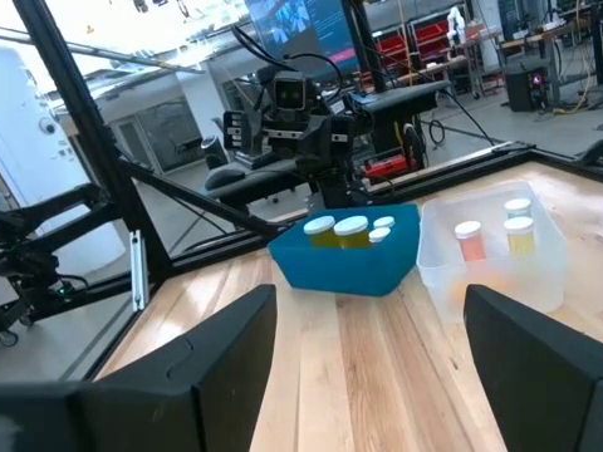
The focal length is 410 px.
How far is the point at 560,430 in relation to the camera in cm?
6.2

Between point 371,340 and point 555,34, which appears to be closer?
point 371,340

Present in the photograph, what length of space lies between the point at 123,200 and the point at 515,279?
67.4 centimetres

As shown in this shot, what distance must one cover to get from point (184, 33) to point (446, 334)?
4871 mm

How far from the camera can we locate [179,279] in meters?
0.82

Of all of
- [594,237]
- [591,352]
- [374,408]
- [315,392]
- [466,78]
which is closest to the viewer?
[591,352]

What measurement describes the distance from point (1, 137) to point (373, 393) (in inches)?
141.49

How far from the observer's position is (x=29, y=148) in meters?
3.17

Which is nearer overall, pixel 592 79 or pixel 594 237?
pixel 594 237

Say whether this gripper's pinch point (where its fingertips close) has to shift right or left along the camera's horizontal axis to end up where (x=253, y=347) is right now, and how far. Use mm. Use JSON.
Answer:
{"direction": "left", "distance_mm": 29}

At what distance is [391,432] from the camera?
285 millimetres

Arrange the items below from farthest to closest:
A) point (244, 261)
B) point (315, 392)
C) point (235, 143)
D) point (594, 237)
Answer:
point (244, 261) > point (235, 143) > point (594, 237) > point (315, 392)

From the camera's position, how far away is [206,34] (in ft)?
14.73

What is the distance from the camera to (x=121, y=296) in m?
0.92

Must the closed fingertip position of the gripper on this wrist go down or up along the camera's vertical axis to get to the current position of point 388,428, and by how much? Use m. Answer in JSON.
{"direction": "down", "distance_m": 0.128}

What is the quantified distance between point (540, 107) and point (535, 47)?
64.0 centimetres

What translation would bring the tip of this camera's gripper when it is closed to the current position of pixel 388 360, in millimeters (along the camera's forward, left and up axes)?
(248, -59, -101)

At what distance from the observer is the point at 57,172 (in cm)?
330.7

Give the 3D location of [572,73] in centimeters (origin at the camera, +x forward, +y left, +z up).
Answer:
(408.4, -287.9, 162.5)

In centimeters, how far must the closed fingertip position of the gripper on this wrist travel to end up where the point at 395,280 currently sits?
39.2

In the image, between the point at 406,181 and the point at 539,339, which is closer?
the point at 539,339

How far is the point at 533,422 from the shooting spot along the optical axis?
0.07 metres

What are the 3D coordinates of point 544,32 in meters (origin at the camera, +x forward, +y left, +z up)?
(3.921, -2.468, 1.972)

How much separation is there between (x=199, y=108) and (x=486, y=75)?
10.720 ft

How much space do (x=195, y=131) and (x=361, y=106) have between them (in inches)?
160.97

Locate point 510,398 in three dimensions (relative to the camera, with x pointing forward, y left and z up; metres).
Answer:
(0.078, -0.042, -0.035)

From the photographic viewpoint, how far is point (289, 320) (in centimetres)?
49.7
